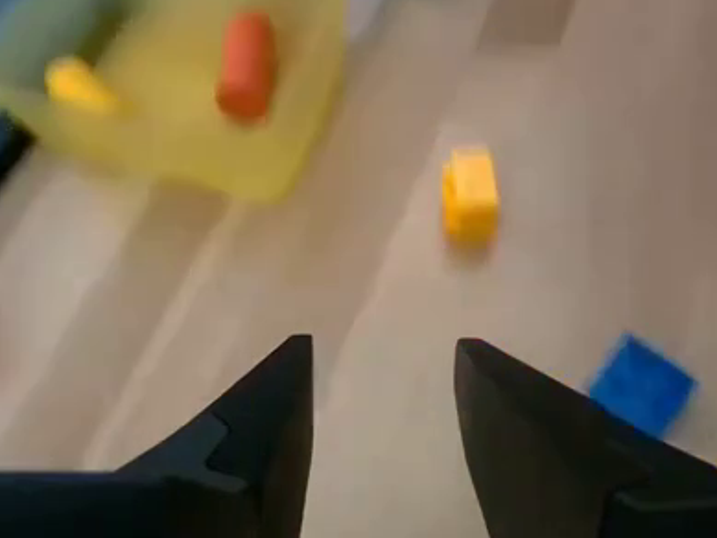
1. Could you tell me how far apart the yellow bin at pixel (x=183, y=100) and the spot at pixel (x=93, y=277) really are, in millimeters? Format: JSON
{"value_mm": 127}
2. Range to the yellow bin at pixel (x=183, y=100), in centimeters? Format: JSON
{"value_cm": 36.8}
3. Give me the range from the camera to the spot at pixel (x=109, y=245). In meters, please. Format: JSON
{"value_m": 0.326}
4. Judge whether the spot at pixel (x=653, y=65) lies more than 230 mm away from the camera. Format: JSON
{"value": true}
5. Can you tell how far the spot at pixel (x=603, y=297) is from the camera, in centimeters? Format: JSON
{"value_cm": 28.6}
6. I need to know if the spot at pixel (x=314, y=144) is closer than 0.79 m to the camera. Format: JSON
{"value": true}
